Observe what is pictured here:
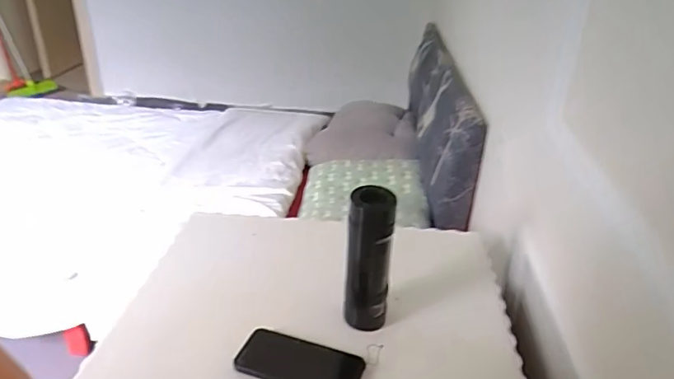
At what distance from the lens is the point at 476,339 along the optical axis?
0.741 metres

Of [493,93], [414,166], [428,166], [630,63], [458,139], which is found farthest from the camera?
[414,166]

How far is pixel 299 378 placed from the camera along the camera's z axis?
2.316 feet

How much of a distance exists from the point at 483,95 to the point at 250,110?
156.0 cm

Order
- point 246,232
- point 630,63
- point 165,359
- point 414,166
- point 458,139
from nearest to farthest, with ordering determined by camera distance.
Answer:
point 165,359
point 630,63
point 246,232
point 458,139
point 414,166

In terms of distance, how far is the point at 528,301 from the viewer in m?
0.931

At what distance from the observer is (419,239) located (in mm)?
989

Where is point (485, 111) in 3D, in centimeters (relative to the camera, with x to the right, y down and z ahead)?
(35.2, -18.4, 120.2)

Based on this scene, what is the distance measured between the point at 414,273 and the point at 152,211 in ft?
3.623

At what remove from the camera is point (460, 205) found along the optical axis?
1378mm

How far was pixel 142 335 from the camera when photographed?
0.733 meters

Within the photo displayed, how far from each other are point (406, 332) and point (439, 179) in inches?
28.30

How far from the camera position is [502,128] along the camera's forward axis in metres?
1.161

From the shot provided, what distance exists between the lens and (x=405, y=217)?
55.89 inches

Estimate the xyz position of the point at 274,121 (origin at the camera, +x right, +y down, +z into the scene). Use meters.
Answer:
(-0.297, -0.324, 2.423)

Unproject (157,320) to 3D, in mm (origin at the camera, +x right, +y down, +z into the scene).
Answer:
(-270, 198, 767)

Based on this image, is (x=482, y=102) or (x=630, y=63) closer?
(x=630, y=63)

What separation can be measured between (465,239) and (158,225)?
43.27 inches

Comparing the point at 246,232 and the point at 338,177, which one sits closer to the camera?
the point at 246,232

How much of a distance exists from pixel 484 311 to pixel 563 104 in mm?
412

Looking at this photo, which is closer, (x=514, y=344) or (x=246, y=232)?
(x=514, y=344)

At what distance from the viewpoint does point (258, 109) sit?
255.4cm

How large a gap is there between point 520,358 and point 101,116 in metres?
2.335
